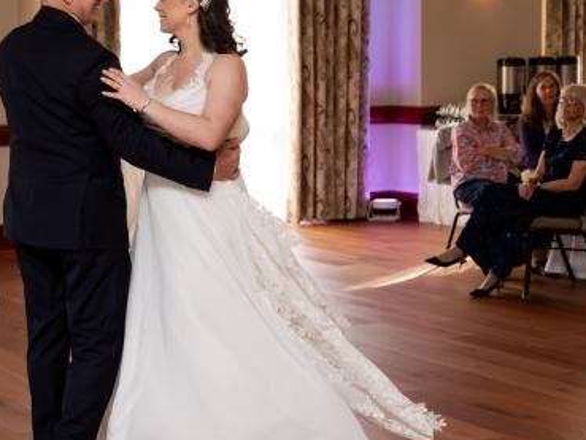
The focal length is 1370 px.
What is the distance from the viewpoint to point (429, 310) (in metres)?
7.27

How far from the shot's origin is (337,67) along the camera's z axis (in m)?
11.0

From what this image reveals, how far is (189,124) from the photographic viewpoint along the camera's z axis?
12.9ft

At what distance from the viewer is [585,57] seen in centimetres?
1203

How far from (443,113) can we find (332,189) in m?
1.11

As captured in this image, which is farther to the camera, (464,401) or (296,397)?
(464,401)

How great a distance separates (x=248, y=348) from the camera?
4061mm

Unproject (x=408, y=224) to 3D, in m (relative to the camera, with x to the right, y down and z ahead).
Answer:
(0.93, 0.04, 11.00)

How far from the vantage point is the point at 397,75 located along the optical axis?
1138cm

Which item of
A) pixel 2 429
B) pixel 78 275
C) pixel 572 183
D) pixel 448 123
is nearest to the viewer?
pixel 78 275

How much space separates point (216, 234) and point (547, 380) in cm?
207

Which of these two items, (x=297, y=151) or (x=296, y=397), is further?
(x=297, y=151)

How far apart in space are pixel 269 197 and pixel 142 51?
1.60m

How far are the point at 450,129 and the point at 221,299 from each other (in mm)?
6305

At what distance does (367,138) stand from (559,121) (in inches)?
143

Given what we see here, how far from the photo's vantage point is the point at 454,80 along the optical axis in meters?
11.2

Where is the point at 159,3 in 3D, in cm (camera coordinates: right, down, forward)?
(-40, -65, 414)

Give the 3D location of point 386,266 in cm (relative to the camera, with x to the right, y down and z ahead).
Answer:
(60, 30, 886)

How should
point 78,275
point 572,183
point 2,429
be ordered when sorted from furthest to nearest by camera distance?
point 572,183 > point 2,429 > point 78,275

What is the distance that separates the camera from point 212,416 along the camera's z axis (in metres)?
3.98

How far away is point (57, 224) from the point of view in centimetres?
393

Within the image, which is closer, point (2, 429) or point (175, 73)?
point (175, 73)

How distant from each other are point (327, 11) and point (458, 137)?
261 centimetres
